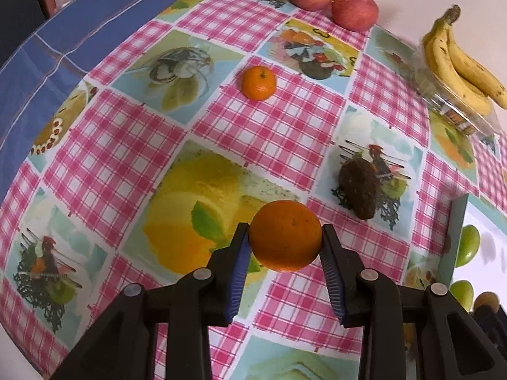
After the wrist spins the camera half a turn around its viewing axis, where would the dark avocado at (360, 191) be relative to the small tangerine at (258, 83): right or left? left
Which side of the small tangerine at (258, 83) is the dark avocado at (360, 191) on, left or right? right
